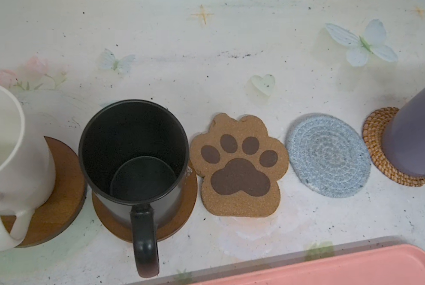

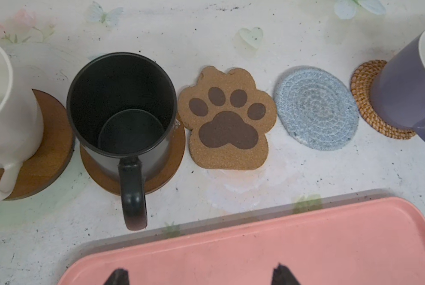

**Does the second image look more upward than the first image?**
No

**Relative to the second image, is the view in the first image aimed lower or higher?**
Higher

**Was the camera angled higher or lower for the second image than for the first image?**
Lower

